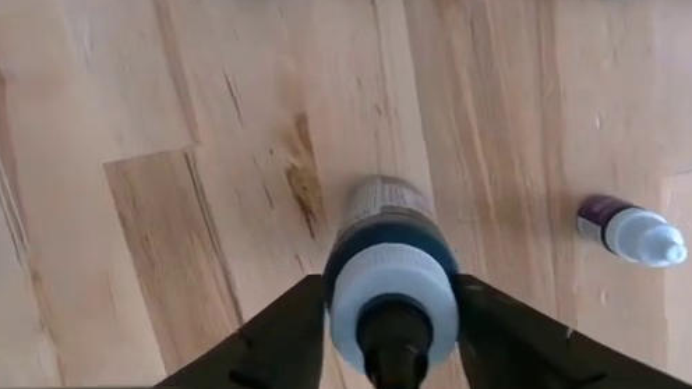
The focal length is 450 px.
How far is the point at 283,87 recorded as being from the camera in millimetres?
180

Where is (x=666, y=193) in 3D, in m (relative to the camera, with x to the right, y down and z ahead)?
(0.129, -0.001, 0.179)

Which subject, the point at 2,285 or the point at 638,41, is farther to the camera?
the point at 2,285

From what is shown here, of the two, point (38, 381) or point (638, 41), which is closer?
point (638, 41)

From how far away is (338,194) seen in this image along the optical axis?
0.19 metres

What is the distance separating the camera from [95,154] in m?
0.19

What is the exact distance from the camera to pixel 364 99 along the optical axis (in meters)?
0.18

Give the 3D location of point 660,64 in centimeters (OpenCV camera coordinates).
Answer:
(11.9, -4.9, 17.0)

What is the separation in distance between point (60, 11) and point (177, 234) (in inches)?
3.89

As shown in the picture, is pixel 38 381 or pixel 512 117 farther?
pixel 38 381

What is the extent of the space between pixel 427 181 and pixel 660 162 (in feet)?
0.30

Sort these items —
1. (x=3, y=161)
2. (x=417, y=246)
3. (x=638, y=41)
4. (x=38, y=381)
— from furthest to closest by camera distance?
(x=38, y=381) → (x=3, y=161) → (x=638, y=41) → (x=417, y=246)

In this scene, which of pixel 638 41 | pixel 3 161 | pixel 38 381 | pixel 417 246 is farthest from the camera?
pixel 38 381

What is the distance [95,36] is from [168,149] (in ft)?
0.17

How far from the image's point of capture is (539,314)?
0.262 feet

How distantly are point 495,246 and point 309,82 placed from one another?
0.333 feet

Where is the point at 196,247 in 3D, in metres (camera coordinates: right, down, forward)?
(-0.065, 0.023, 0.196)

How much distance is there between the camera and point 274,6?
0.17 meters

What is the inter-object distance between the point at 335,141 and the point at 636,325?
0.15 meters

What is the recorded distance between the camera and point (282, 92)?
18.1cm

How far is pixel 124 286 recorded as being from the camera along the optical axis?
202 millimetres

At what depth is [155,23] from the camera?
179mm

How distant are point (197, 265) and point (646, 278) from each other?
19.2cm
